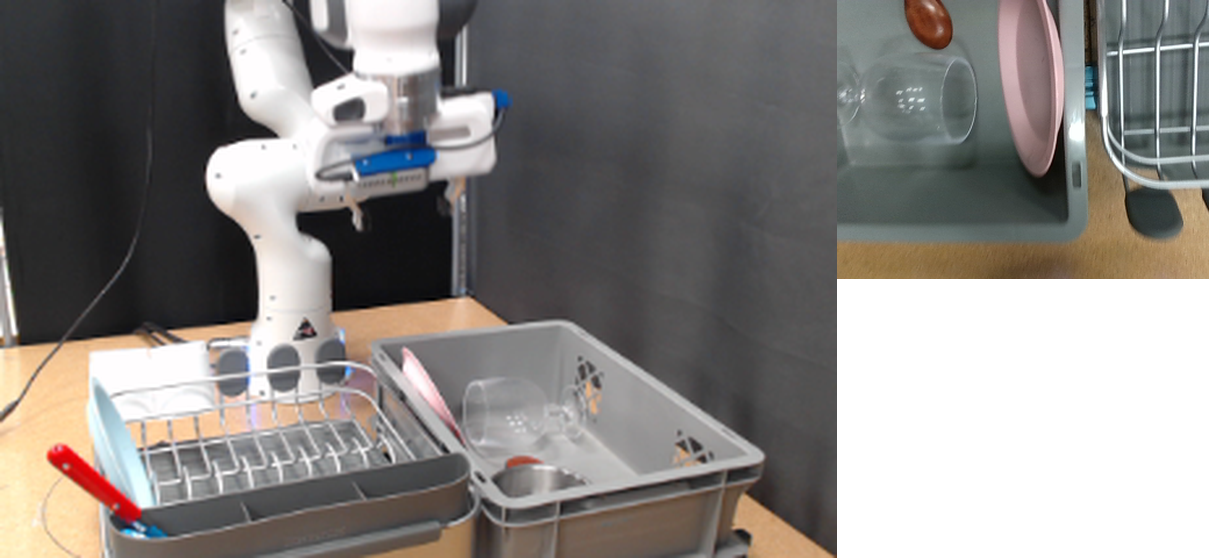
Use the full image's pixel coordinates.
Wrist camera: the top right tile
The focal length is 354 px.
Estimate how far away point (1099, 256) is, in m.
0.47
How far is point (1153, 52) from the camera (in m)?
0.32
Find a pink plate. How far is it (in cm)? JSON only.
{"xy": [1032, 81], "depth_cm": 31.4}
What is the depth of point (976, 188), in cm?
34.6
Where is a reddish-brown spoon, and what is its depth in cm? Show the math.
Pixel: (928, 21)
Edge pixels: (908, 25), (952, 25)
Size in pixels = 952 - 908 = 44 px
Actual size: about 4.3 cm
Depth = focal length * actual size / size in pixels = 354 * 4.3 / 44 = 34.6 cm
